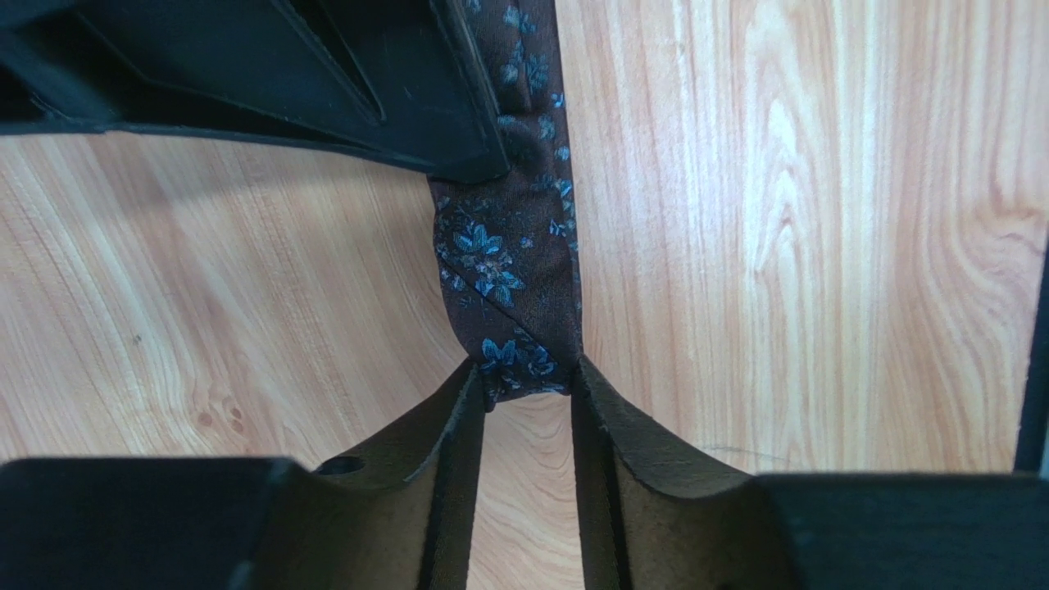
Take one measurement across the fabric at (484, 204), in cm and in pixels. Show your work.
Real span: about 3.6 cm
Edges: (435, 208), (573, 198)
Span in pixels = sqrt((573 - 435)^2 + (208 - 198)^2) = 138 px
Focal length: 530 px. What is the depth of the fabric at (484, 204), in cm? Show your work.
Distance = focal length * real span / span in pixels = 530 * 3.6 / 138 = 13.8 cm
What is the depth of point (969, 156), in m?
0.155
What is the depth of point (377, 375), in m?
0.177
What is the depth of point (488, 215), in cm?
13.7
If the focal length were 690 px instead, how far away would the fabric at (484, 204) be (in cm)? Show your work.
Distance = focal length * real span / span in pixels = 690 * 3.6 / 138 = 18.0 cm
